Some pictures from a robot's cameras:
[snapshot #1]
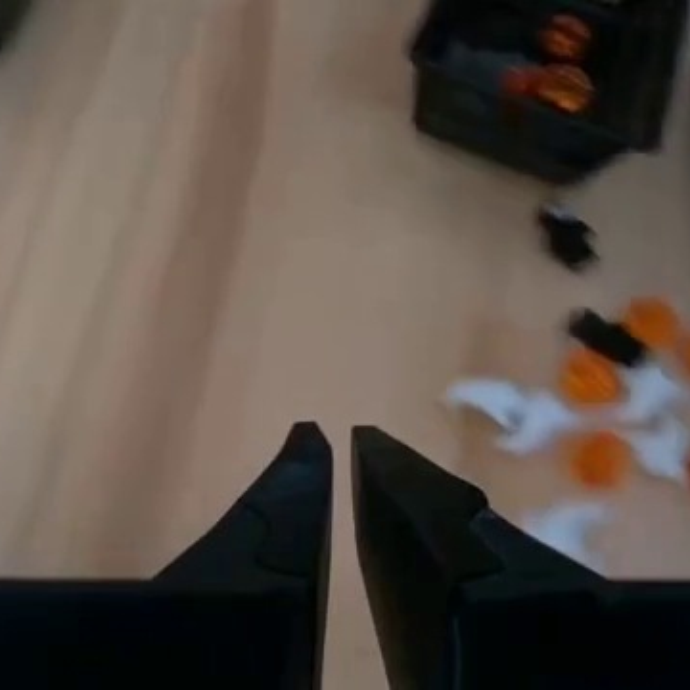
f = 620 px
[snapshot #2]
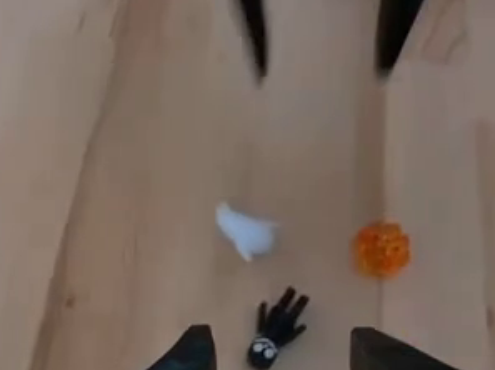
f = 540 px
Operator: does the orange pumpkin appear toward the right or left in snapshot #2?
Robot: right
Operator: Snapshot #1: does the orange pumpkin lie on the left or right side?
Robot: right
